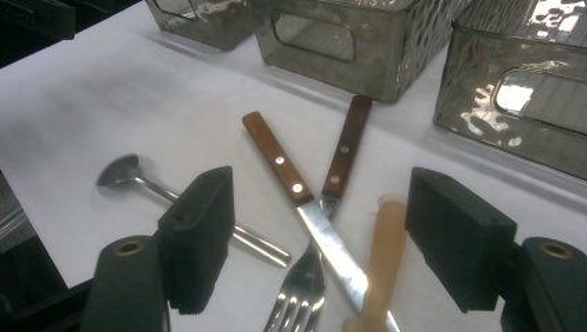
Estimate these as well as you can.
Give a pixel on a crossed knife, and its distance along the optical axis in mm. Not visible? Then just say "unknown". x=305, y=201, 190 millimetres
